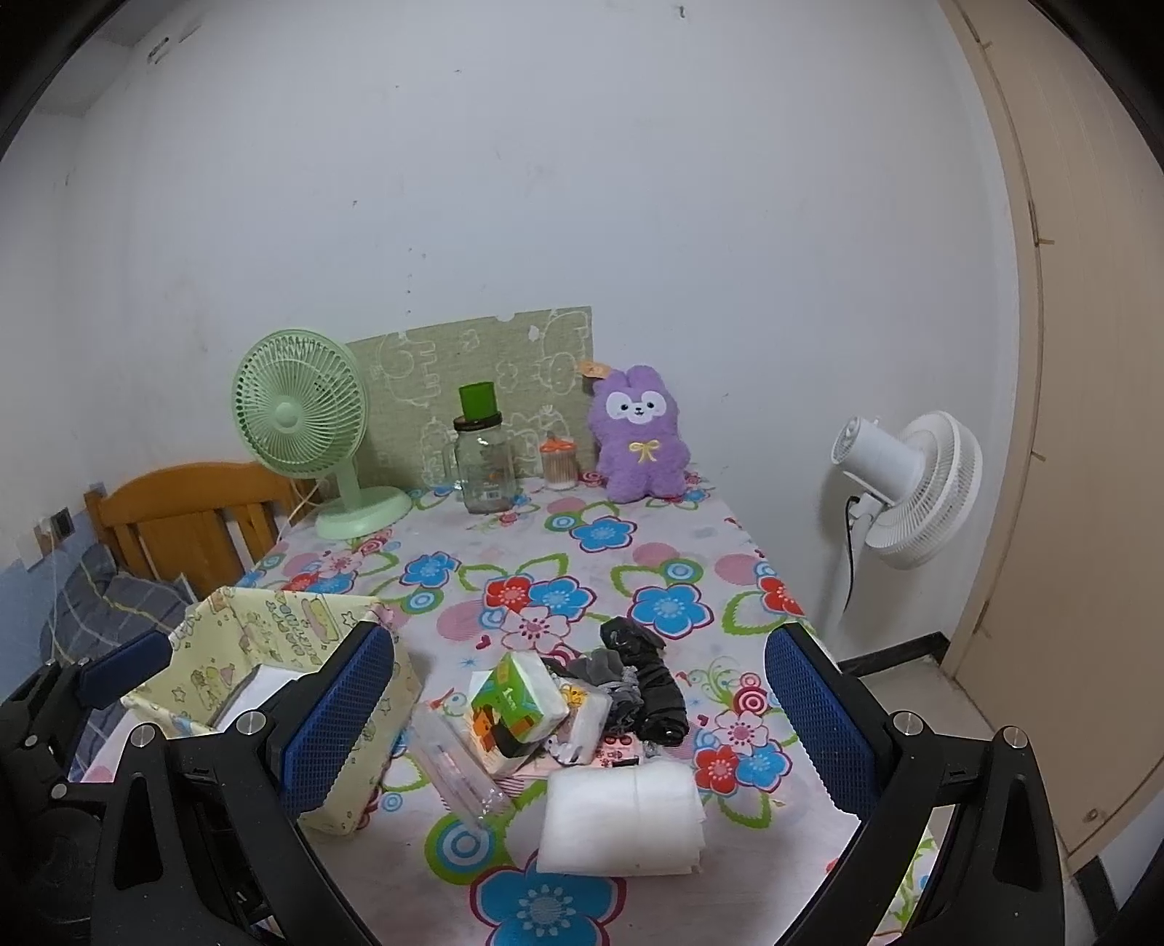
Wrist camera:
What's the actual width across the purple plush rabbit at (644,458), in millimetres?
120mm
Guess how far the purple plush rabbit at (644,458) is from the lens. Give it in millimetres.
629mm
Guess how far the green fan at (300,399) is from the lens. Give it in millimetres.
491mm
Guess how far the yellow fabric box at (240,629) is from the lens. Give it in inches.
12.5in
